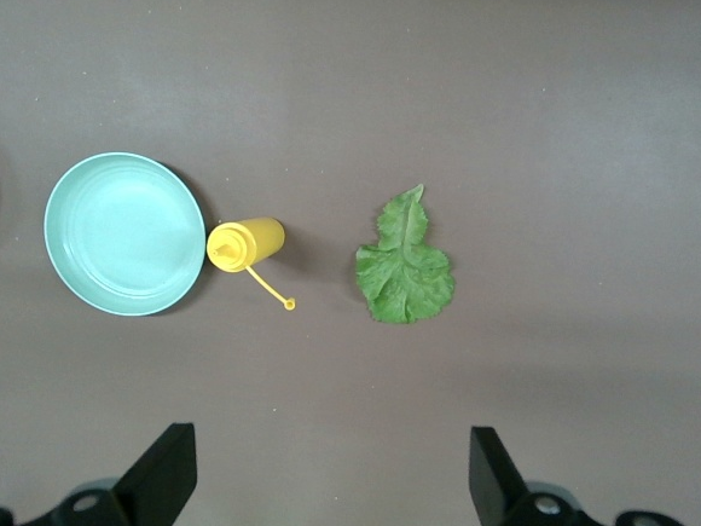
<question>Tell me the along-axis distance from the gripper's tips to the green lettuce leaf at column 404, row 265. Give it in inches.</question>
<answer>Approximately 16.2 inches.</answer>
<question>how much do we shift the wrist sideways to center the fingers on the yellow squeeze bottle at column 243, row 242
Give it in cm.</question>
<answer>10.2 centimeters left, approximately.</answer>
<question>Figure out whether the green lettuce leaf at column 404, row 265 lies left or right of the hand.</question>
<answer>Easy: right.</answer>
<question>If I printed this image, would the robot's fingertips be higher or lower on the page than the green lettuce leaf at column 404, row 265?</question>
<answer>In the image, the robot's fingertips appear lower than the green lettuce leaf at column 404, row 265.</answer>
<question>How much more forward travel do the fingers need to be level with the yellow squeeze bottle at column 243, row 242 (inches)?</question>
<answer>Close to 11.0 inches.</answer>
